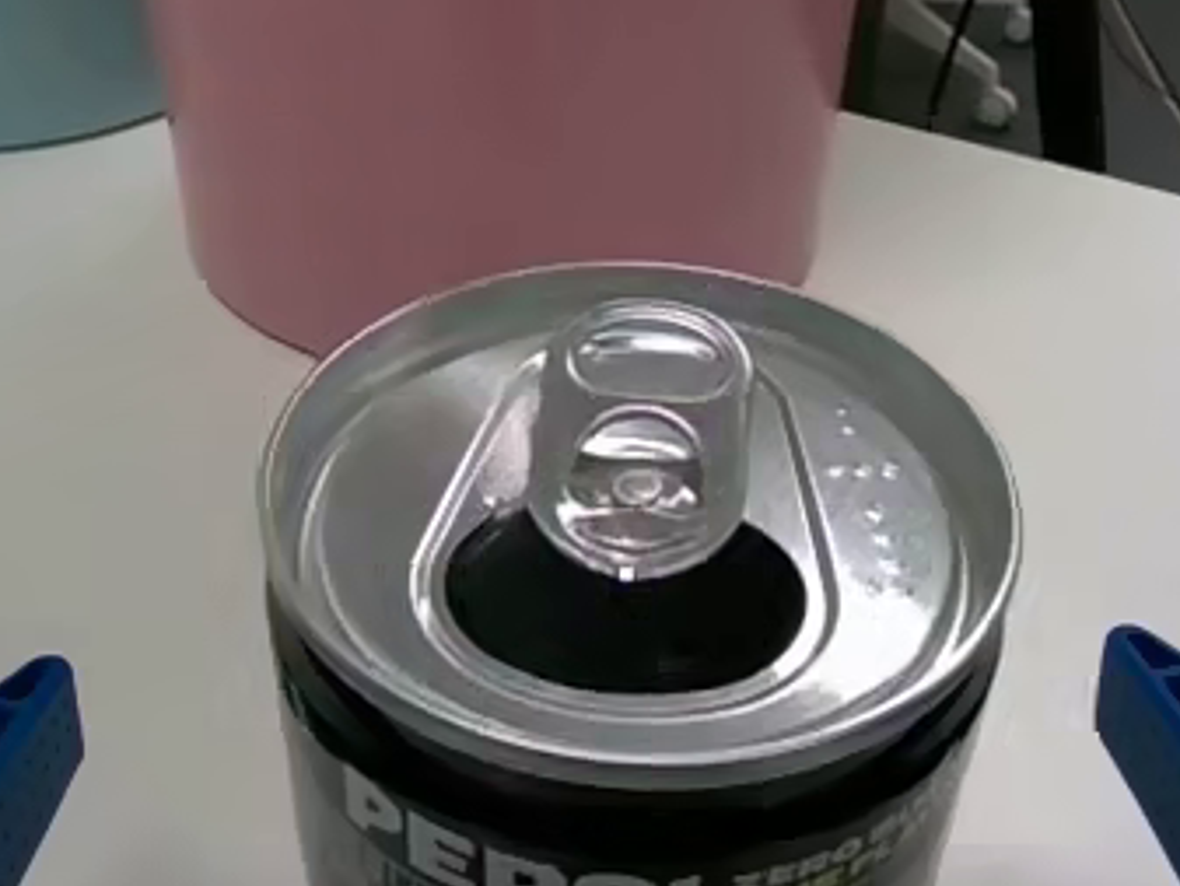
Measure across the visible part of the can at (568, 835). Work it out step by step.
Physical size ≈ 4.4 cm
Opposite edges: (302, 835), (943, 835)
Size in the image = 943 − 302 = 641 px
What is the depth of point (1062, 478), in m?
0.254
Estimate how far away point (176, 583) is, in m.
0.226
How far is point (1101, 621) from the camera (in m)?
0.224
